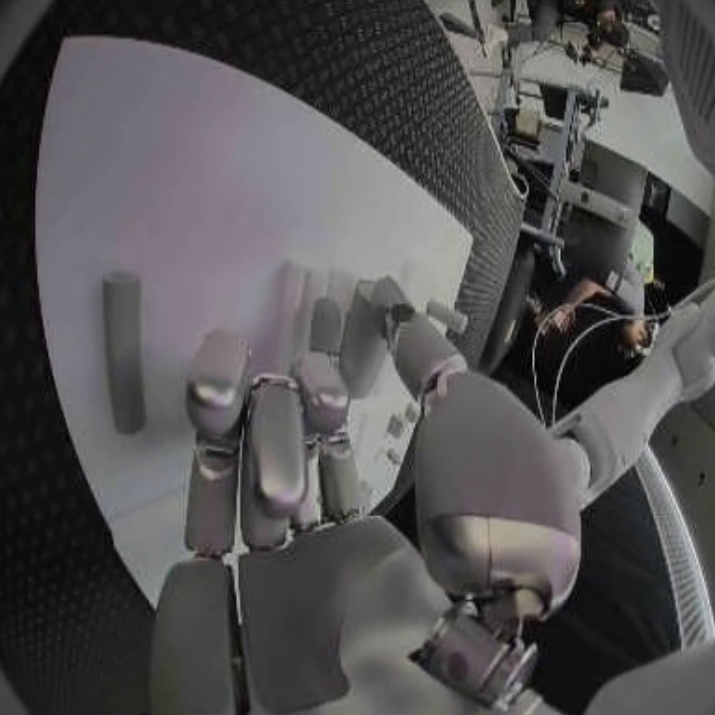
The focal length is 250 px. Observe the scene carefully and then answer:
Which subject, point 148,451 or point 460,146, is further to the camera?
point 460,146

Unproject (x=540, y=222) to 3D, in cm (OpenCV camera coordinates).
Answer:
(88.0, -53.8, 95.7)

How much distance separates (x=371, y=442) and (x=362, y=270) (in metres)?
0.170

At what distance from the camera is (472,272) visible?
1.176ft

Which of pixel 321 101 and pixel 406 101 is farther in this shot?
pixel 406 101

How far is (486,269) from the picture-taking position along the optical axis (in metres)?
0.416

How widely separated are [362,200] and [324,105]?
0.053 m

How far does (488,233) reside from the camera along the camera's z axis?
1.190ft

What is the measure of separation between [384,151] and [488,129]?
216mm

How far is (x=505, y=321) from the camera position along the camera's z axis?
4.610 feet

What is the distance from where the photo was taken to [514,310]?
138.1 centimetres

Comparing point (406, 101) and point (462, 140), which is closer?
point (406, 101)

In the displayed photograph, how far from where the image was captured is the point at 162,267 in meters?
0.081

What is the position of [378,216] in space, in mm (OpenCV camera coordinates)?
(15, -78, 163)

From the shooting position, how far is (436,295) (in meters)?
0.275

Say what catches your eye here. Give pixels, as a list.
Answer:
- short bar [121, 349]

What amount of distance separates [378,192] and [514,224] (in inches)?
19.72

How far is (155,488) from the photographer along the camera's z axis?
0.347 ft
